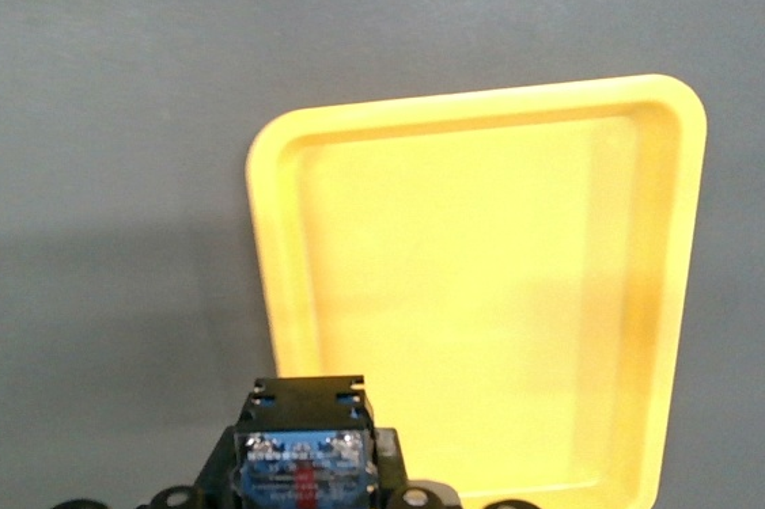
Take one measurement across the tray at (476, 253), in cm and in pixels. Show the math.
True size ≈ 26.5 cm
Edges: (273, 339), (682, 298)
Size in pixels = √((682 - 273)² + (339 - 298)²) = 411 px
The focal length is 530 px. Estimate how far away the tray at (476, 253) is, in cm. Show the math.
Distance = focal length × true size / size in pixels = 530 × 26.5 / 411 = 34.2 cm
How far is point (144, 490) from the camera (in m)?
0.426
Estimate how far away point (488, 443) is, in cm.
40.5
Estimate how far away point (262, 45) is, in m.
0.310
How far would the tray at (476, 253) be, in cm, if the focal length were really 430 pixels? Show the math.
Distance = focal length × true size / size in pixels = 430 × 26.5 / 411 = 27.7 cm
